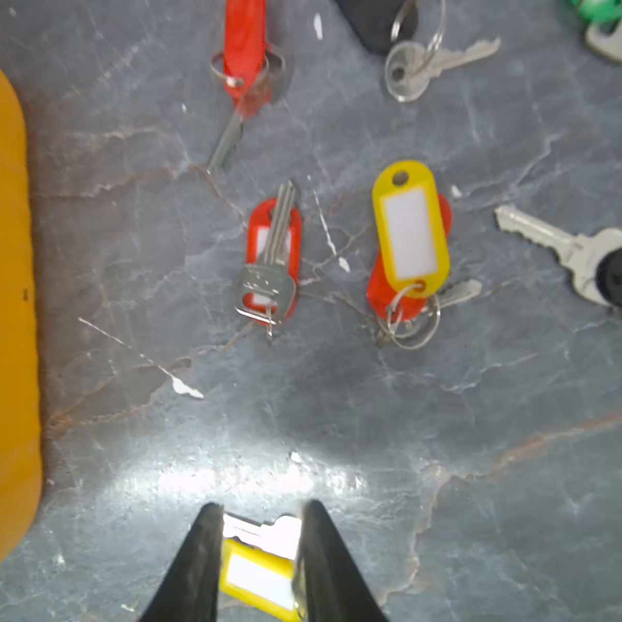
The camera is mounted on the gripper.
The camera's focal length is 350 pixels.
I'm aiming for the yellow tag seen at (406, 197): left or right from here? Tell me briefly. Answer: Looks like right.
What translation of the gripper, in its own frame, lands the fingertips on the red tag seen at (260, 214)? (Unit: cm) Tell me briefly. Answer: You'd move 0.2 centimeters left, 5.6 centimeters up and 8.3 centimeters forward.
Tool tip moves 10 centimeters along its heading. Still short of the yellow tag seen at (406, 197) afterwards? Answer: no
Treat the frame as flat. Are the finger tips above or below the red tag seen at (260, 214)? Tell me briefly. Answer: The finger tips appear below the red tag seen at (260, 214) in the frame.
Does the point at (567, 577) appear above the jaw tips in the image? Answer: No.
